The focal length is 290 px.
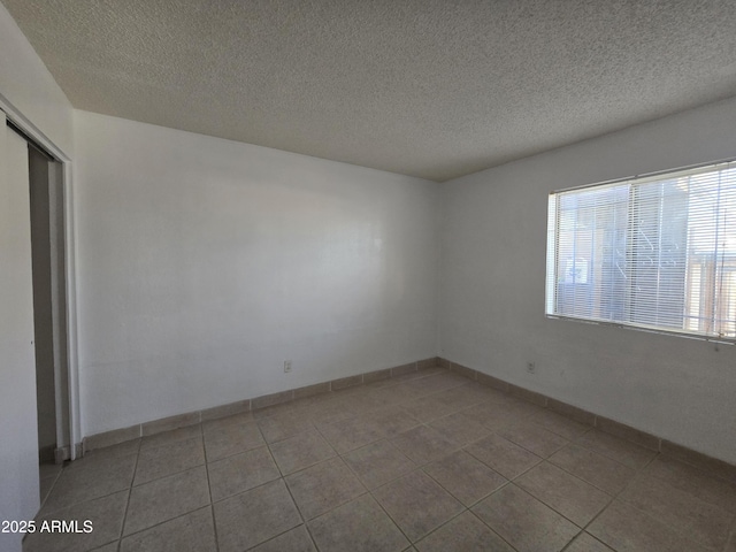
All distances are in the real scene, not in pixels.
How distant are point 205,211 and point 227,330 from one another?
108 centimetres

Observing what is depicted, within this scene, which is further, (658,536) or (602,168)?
(602,168)

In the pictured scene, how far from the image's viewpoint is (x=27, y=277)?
1.56m

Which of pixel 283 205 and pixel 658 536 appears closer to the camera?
pixel 658 536

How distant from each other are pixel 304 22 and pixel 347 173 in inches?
76.1

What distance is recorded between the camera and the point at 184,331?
8.18ft

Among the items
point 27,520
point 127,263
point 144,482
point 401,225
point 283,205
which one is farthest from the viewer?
point 401,225

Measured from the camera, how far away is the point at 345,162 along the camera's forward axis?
324 cm

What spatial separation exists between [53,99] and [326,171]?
1.98 metres

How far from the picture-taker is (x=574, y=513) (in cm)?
165

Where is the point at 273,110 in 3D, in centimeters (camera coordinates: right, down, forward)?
(-69, -119, 212)

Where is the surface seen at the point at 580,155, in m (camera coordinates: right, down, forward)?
(1.89, -1.07, 2.61)

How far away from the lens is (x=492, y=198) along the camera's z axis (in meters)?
3.35

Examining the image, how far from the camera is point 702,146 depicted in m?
2.00

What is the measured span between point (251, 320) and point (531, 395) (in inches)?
114

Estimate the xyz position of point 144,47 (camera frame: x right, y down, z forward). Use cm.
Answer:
(-115, -117, 150)

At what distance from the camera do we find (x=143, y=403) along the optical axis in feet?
7.71

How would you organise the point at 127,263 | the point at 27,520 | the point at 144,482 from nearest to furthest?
the point at 27,520 < the point at 144,482 < the point at 127,263

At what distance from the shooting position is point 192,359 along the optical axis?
2.53 meters

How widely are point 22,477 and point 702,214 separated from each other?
170 inches

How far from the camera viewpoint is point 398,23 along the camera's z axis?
52.6 inches

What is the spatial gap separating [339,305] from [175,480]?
1.95 metres
